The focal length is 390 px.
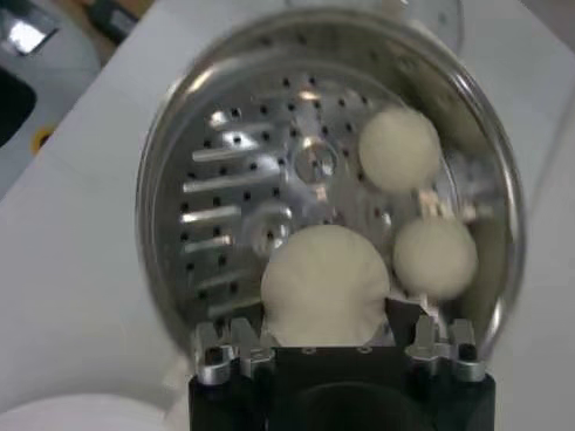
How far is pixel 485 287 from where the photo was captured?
1.045 feet

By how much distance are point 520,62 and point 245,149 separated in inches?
21.57

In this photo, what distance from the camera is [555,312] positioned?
0.473 m

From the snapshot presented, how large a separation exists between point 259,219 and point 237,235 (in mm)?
23

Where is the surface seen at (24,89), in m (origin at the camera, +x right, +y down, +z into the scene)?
(-0.566, -0.270, 0.862)

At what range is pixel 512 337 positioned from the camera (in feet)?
1.651

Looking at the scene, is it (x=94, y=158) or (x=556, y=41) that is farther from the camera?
(x=556, y=41)

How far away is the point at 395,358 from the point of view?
0.154 meters

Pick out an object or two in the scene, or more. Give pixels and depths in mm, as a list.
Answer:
- steamer (324, 187): 335 mm

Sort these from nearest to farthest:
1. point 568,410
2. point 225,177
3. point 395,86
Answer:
1. point 225,177
2. point 395,86
3. point 568,410

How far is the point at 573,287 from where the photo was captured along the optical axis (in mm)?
470

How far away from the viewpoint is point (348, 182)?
1.120 feet

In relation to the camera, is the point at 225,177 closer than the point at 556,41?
Yes

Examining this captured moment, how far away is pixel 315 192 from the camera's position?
1.088ft

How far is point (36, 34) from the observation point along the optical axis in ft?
2.911

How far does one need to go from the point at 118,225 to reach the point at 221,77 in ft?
0.714

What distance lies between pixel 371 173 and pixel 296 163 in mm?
66

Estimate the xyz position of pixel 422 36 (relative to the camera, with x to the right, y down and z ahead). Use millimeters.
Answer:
(104, -137, 292)
